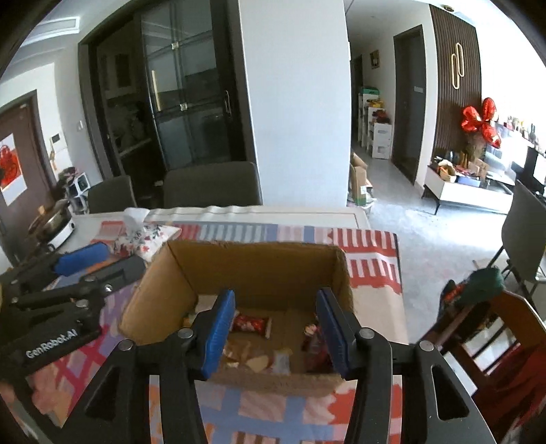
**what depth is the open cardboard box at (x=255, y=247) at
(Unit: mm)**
about 252 millimeters

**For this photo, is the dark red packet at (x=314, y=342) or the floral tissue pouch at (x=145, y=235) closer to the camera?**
the dark red packet

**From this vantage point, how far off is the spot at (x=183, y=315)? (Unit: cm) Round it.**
about 29 centimeters

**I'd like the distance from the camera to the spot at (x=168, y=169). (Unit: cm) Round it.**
about 157 centimeters

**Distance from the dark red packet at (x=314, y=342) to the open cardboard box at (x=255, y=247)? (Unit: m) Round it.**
about 0.14 meters

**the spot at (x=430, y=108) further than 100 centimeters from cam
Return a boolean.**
true

